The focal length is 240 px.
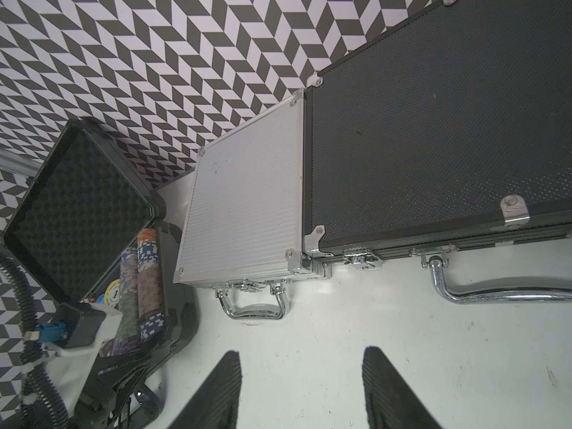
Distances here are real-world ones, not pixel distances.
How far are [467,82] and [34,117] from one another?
64.3 centimetres

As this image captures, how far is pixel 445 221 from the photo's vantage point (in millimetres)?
166

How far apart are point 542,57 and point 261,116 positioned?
25.1cm

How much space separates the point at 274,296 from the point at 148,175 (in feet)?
1.447

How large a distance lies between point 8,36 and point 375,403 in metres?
0.544

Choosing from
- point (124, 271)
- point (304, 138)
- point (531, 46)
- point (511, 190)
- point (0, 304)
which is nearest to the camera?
point (511, 190)

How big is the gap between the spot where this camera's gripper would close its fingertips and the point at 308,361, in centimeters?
16.6

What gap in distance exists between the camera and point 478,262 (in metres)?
0.202

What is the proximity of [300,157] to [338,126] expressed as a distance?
47 millimetres

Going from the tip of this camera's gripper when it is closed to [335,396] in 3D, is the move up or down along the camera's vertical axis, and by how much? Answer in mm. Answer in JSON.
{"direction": "down", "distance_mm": 100}

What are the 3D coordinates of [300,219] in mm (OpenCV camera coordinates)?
(13, 4, 228)

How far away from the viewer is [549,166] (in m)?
0.150

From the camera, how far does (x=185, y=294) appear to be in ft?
1.135

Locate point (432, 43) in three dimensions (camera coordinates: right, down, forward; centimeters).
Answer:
(12.8, -14.1, 22.1)

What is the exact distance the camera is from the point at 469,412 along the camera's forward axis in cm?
17.7

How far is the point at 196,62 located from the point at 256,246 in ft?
0.845

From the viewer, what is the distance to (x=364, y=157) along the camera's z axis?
21.8 centimetres

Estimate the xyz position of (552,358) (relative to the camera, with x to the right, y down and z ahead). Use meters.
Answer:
(0.177, 0.089, 0.167)

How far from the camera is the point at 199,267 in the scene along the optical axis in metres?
0.284

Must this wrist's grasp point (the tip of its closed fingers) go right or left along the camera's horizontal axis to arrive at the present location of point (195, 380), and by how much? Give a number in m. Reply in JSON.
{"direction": "left", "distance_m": 0.110}

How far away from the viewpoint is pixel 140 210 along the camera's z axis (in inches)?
16.37

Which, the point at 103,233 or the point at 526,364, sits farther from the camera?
the point at 103,233

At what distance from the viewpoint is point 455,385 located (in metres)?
0.185

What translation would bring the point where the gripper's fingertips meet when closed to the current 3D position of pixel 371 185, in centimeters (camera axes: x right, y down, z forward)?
(7.5, -7.5, 11.0)

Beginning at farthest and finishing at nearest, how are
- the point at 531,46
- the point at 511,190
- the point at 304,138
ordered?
the point at 304,138, the point at 531,46, the point at 511,190

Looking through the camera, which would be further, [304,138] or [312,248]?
[304,138]

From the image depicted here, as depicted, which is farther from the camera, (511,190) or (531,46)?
(531,46)
